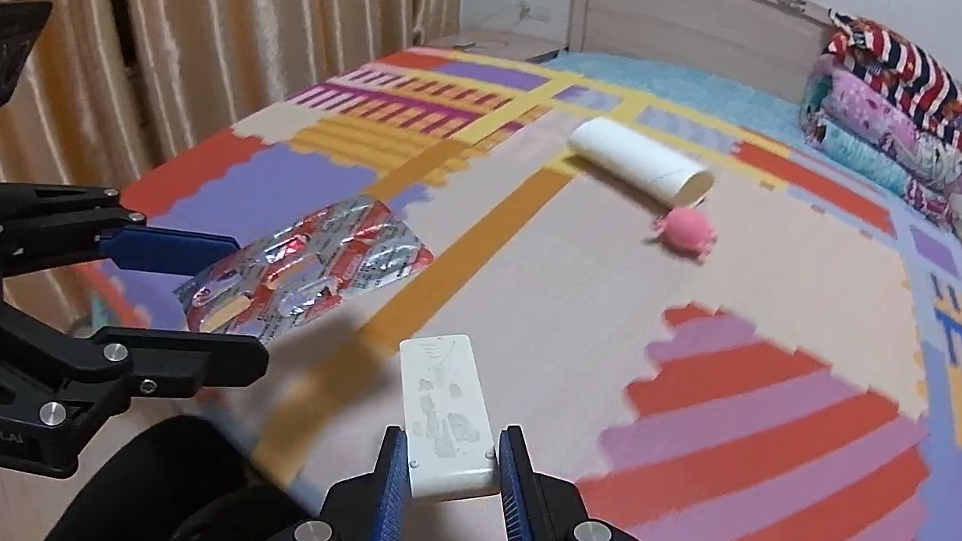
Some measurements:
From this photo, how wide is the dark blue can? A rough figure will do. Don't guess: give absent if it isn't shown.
absent
